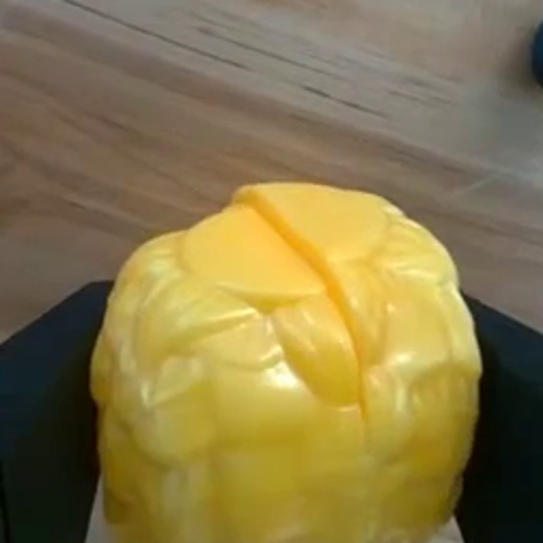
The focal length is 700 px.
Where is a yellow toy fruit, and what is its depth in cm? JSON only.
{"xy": [285, 360], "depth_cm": 7.5}
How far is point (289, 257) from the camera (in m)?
0.083
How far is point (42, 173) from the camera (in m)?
0.103
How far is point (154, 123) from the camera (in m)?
0.103
